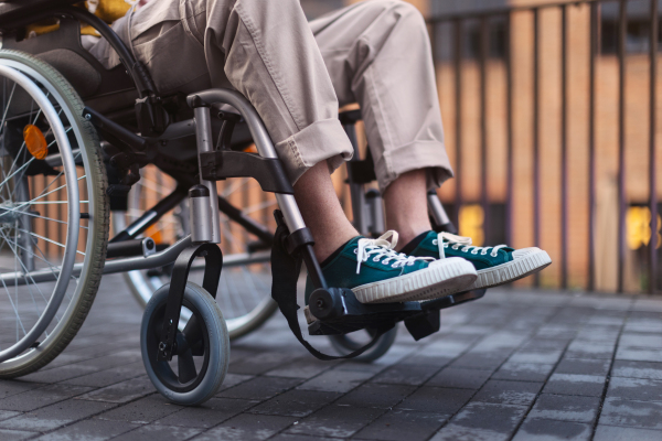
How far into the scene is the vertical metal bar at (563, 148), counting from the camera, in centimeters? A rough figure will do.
331 cm, roughly.
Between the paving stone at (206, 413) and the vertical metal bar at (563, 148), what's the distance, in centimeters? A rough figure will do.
195 cm
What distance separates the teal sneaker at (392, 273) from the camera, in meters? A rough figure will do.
Somewhere near 1.63 m.
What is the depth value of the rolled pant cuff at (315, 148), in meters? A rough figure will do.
About 1.67 m from the camera.
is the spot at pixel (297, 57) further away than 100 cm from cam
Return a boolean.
true
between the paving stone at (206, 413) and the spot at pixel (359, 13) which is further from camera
That would be the spot at pixel (359, 13).
